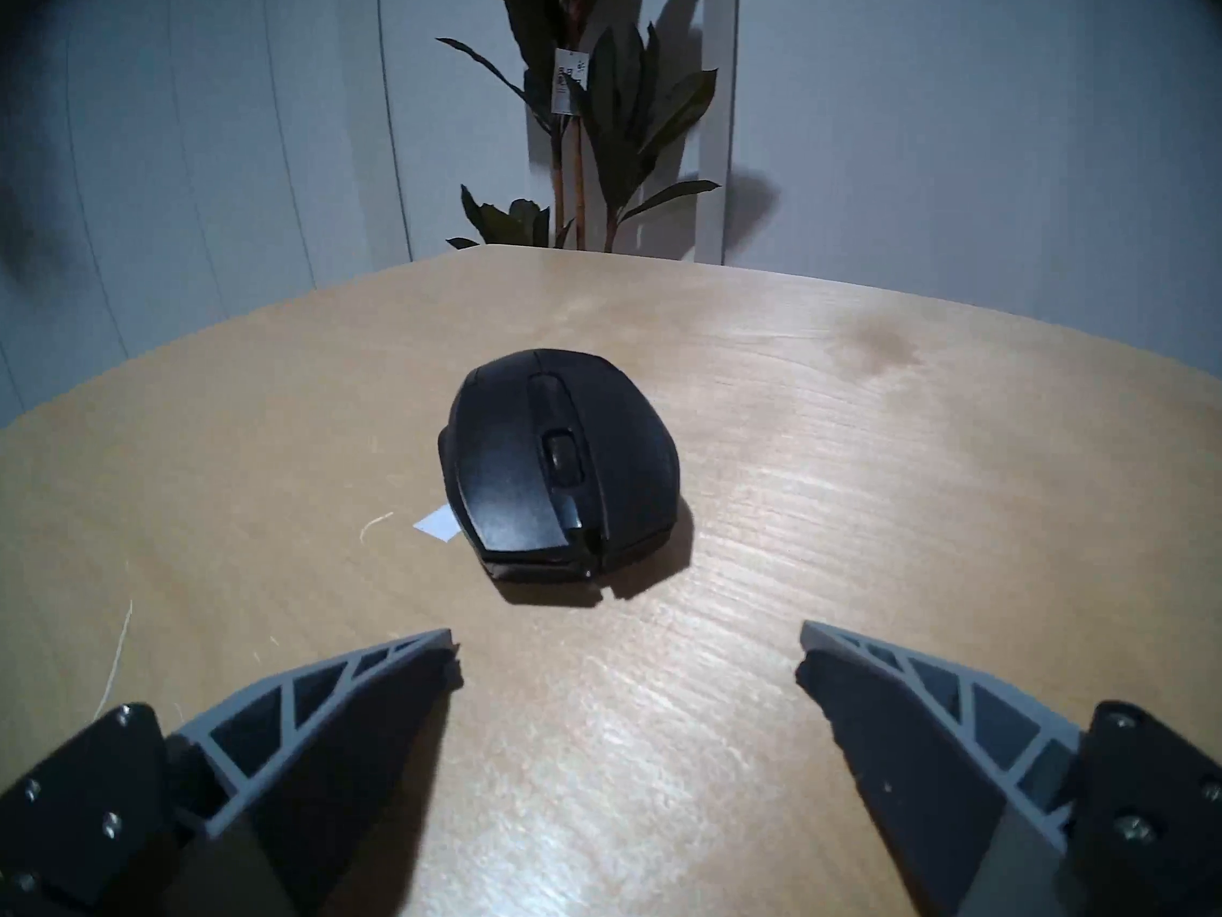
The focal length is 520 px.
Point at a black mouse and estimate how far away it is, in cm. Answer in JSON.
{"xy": [556, 454], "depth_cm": 13.6}
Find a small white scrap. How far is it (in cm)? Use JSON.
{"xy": [437, 521], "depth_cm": 15.9}
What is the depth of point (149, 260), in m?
1.453
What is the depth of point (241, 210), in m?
1.680
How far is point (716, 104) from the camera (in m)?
1.111
